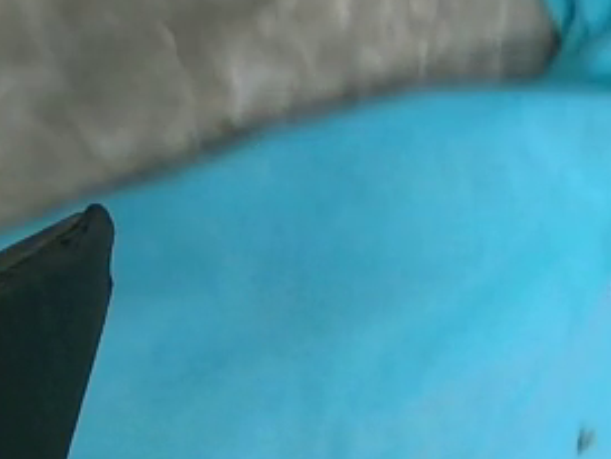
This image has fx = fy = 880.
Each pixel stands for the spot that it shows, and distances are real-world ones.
measured distance pixel x=258, y=227 to pixel x=386, y=404:
9.2 cm
farther item, pixel x=350, y=377 vs pixel x=5, y=231:
pixel x=350, y=377
pixel x=66, y=379 ↔ pixel x=350, y=377 distance:
19.6 cm
